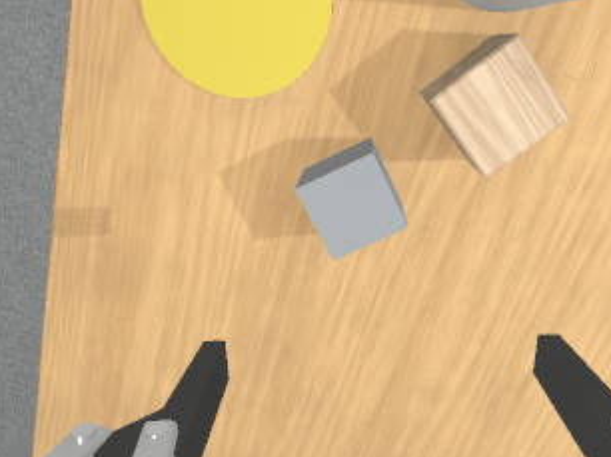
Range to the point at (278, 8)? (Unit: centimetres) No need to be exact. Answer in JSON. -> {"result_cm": 26}
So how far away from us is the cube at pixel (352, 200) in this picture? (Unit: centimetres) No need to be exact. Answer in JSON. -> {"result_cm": 25}
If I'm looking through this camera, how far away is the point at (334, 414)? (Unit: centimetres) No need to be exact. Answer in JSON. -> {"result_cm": 34}
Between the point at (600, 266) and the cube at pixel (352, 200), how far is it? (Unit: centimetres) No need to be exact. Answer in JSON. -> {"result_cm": 16}
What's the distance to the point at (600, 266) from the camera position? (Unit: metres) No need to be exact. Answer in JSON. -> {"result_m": 0.29}
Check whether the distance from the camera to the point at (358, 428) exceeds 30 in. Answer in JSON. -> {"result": false}
